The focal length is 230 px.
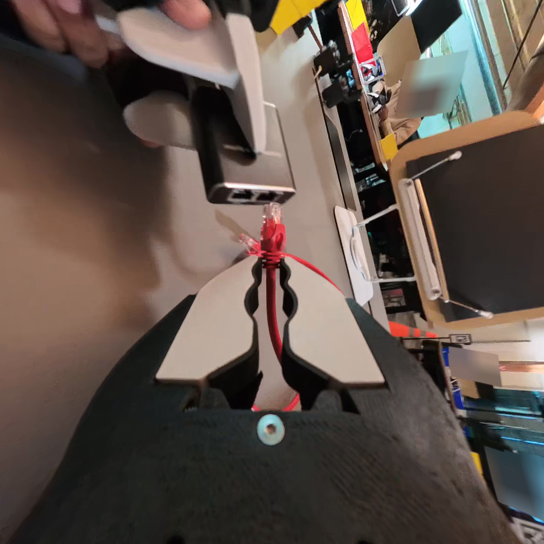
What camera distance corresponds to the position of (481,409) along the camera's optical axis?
12.332 feet

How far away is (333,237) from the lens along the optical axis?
44.9 cm

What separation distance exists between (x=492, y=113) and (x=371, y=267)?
7006 mm

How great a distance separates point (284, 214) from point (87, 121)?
8.47 inches

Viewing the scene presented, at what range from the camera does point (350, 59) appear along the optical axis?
0.610 metres

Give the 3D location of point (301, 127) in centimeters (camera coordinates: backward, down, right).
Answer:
(-43.5, -27.5, 5.6)

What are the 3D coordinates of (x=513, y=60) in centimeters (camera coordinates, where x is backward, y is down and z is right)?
(-443.7, -411.7, 470.1)

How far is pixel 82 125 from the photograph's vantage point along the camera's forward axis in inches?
5.32

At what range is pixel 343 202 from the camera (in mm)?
565

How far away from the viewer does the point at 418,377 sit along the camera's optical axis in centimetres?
6.6

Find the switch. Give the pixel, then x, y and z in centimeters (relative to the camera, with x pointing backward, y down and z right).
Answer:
(250, 173), at (-12.3, -5.3, -1.2)

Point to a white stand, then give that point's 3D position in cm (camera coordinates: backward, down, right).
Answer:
[353,256], at (-51.2, -3.5, 18.3)

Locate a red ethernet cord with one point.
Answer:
(272, 309)

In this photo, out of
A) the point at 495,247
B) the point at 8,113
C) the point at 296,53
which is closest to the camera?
the point at 8,113

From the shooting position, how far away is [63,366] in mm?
107

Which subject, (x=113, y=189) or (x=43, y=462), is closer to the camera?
(x=43, y=462)

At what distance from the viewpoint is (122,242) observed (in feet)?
0.459

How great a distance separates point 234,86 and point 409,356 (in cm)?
14.1

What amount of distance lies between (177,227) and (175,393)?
0.452 feet
